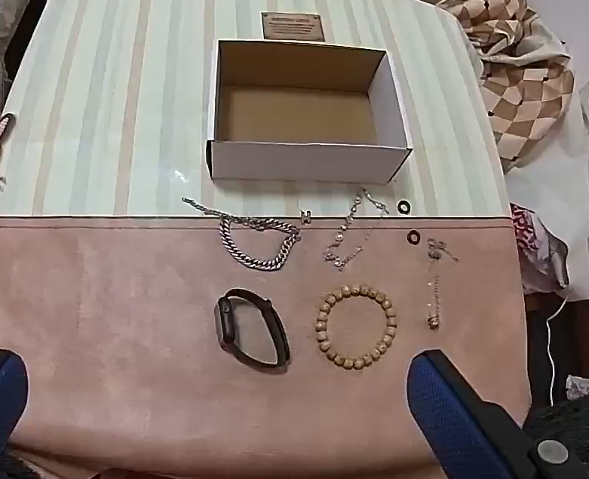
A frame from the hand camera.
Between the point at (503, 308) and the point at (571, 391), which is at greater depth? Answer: point at (571, 391)
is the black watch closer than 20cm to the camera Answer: No
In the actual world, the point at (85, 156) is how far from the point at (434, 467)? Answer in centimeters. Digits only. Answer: 46.5
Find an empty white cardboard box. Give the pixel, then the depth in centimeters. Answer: (305, 113), 48.1cm
